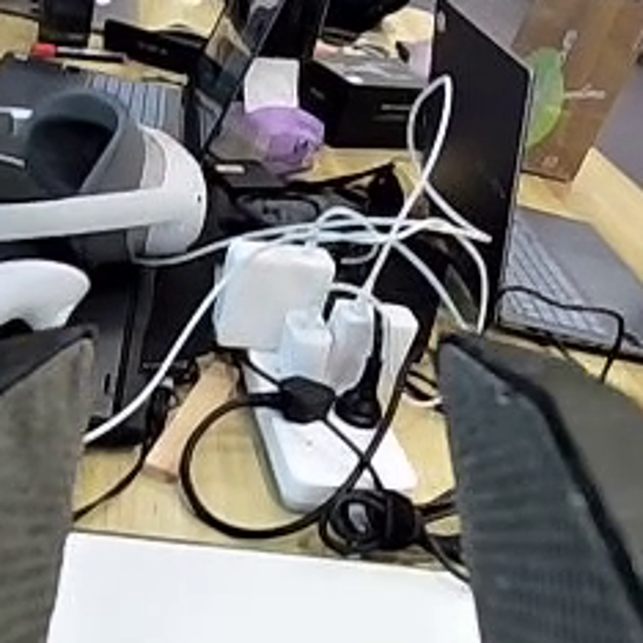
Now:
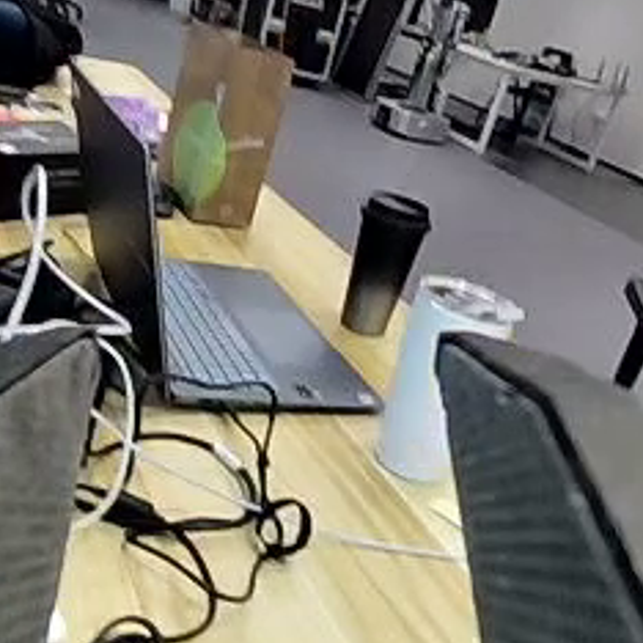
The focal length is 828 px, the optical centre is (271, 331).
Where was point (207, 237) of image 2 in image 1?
[527, 184]
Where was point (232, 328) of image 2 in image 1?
[556, 270]
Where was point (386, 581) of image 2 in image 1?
out of view
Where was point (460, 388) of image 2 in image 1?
on the gripper
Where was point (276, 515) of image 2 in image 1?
hidden
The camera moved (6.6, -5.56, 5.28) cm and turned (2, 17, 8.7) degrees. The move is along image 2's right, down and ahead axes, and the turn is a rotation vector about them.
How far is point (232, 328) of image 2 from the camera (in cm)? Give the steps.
Same point in image 1: (556, 270)
Lens distortion: small
Without the rotation = (556, 270) rotated by (-2, -17, -8.7) degrees = (291, 280)
Disparity in x = 291 - 232 = 59 px
Pixels from centre = 291 - 271 = 20 px
Depth = (focal length × move right - pixels from centre × move ahead) / disparity = (828 × 6.6 - 20 × 5.28) / 59 = (5464.8 - 105.6) / 59 = 5359.2 / 59 = 90.8 cm
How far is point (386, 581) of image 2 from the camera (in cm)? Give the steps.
Same point in image 1: out of view, so can't triangulate
Depth ≈ 62.0 cm
